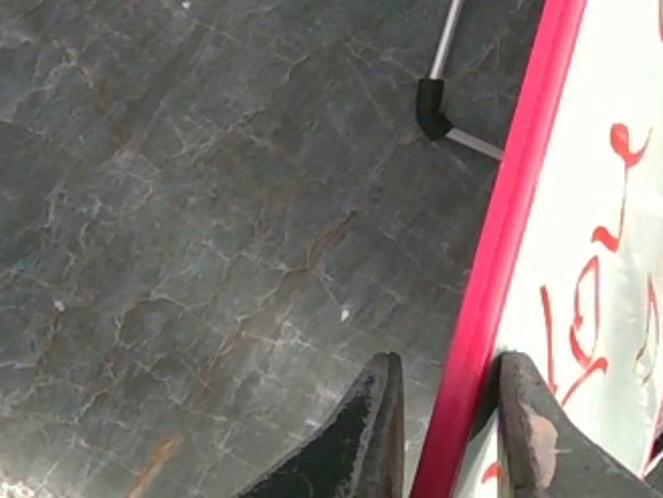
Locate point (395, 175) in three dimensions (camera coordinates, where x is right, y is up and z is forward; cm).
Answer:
(2.7, 3.0, 36.2)

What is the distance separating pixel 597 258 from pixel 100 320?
0.630 ft

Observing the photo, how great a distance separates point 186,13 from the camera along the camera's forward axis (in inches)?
12.88

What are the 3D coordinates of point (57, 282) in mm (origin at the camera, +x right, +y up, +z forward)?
(-92, -12, 316)

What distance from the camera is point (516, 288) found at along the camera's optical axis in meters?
0.140

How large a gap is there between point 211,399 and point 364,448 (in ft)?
0.802

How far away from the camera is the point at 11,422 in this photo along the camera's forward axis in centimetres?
31.3

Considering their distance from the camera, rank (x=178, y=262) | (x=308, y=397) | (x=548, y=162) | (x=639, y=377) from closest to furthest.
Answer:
1. (x=548, y=162)
2. (x=639, y=377)
3. (x=178, y=262)
4. (x=308, y=397)

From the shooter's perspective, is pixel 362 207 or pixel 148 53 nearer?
pixel 148 53

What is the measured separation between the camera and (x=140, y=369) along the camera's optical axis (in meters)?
0.328

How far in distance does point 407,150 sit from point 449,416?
24.1cm

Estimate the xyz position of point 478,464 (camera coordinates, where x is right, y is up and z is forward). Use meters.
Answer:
(0.023, -0.034, 0.134)

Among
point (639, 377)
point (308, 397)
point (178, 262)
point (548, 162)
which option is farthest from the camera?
point (308, 397)

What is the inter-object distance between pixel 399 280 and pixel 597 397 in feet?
0.470

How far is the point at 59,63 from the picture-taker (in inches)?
12.30

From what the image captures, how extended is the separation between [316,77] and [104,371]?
135 mm

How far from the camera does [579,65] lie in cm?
14.3

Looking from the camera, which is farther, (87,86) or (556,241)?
(87,86)

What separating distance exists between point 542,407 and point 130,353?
237mm

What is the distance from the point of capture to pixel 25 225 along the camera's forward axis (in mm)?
311

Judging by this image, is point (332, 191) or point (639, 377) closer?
point (639, 377)

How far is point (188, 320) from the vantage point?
0.334 m

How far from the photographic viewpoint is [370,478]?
0.094 m
